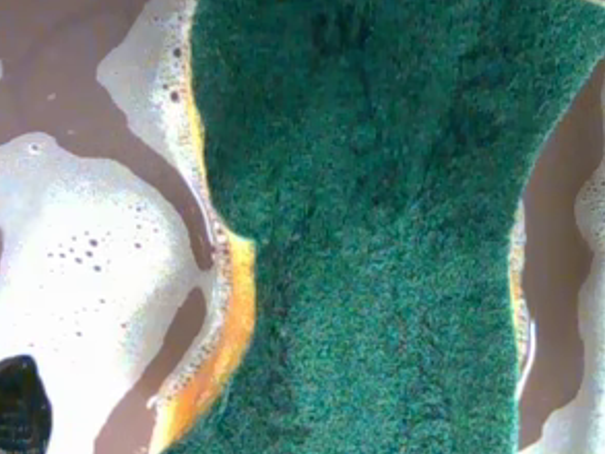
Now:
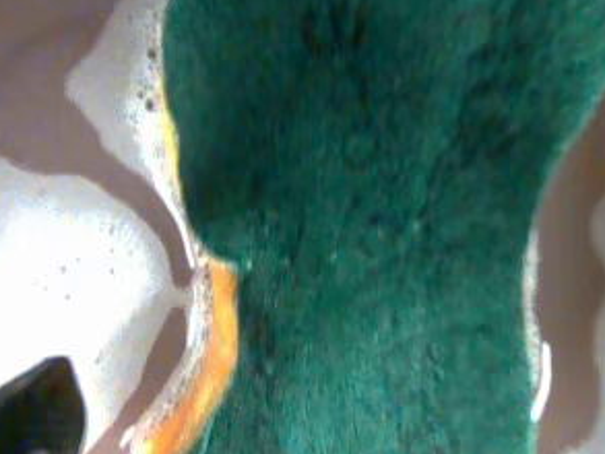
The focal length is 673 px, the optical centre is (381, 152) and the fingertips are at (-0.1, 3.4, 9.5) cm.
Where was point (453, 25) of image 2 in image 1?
[446, 29]
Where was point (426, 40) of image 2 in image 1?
[422, 42]
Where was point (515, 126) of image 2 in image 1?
[501, 119]
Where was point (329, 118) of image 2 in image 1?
[337, 111]
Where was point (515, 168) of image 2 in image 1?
[500, 156]
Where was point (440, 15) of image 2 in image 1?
[435, 20]
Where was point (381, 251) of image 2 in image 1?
[382, 228]
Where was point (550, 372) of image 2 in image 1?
[536, 340]
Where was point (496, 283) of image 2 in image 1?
[484, 258]
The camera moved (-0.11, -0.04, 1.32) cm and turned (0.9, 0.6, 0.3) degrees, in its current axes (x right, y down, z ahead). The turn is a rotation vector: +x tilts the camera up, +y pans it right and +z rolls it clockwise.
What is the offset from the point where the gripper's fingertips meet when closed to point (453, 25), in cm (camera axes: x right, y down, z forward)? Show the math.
In image 1: (446, 29)
Lens distortion: small
With the camera's turn undone = (446, 29) rotated by (-0.9, -0.6, -0.3) degrees = (438, 40)
Parallax in x = 438 - 453 = -15 px
Pixels from centre = 438 - 381 = 57 px
Depth = (focal length × move right - pixels from centre × move ahead) / parallax = (673 × (-0.11) - 57 × 1.32) / (-15) = (-74.03 - 75.24) / (-15) = -149.27 / (-15) = 10.0 cm
Right of the camera = (x - centre x) × depth / focal length = (453 - 381) × 10.0 / 673 = 1.1 cm
Down from the camera = (y - centre y) × depth / focal length = (25 - 152) × 10.0 / 673 = -1.9 cm
From the fingertips = (right, down, depth) - fingertips = (1.1, -1.9, 10.0) - (-0.1, 3.4, 9.5) = (1.2, -5.3, 0.5) cm
Is that point where the fingertips would close? no
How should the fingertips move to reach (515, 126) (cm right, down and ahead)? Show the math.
In image 1: (501, 119)
Lens distortion: small
With the camera's turn undone = (501, 119) rotated by (-0.9, -0.6, -0.3) degrees = (494, 129)
Parallax in x = 494 - 515 = -21 px
Pixels from centre = 494 - 381 = 113 px
Depth = (focal length × move right - pixels from centre × move ahead) / parallax = (673 × (-0.11) - 113 × 1.32) / (-21) = (-74.03 - 149.16) / (-21) = -223.19 / (-21) = 10.6 cm
Right of the camera = (x - centre x) × depth / focal length = (515 - 381) × 10.6 / 673 = 2.1 cm
Down from the camera = (y - centre y) × depth / focal length = (126 - 152) × 10.6 / 673 = -0.4 cm
From the fingertips = (right, down, depth) - fingertips = (2.1, -0.4, 10.6) - (-0.1, 3.4, 9.5) = (2.2, -3.8, 1.1) cm
Is that point where the fingertips would close? no
